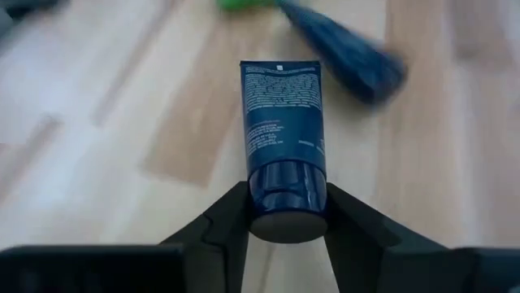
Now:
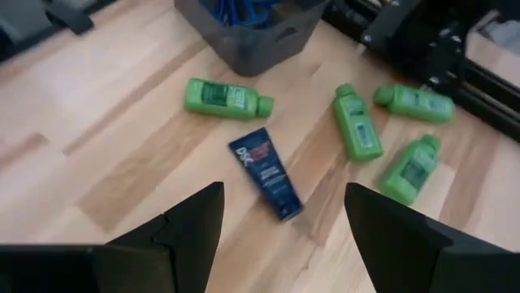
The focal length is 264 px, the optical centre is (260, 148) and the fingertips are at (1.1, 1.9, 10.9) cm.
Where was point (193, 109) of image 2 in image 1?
[232, 6]
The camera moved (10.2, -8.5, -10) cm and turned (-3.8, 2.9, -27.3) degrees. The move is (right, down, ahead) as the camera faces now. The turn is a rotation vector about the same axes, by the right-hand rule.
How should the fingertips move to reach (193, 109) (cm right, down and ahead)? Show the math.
Match in image 1: (232, 6)
Lens distortion: small
Without the rotation = (232, 6) rotated by (3.8, -2.9, 27.3) degrees = (293, -17)
Parallax in y = -17 - 109 = -126 px
Pixels from centre = -17 - 148 = -165 px
Depth = (focal length * move down - pixels from centre * move ahead) / parallax = (264 * (-8.5) - (-165) * (-10)) / (-126) = (-2244 - 1650) / (-126) = -3894 / (-126) = 30.9 cm
Right of the camera = (x - centre x) * depth / focal length = (193 - 260) * 30.9 / 264 = -7.8 cm
Down from the camera = (y - centre y) * depth / focal length = (109 - 148) * 30.9 / 264 = -4.6 cm
Offset = (right, down, depth) - fingertips = (-7.8, -4.6, 30.9) - (1.1, 1.9, 10.9) = (-8.9, -6.5, 20.0) cm
Between the fingers? no
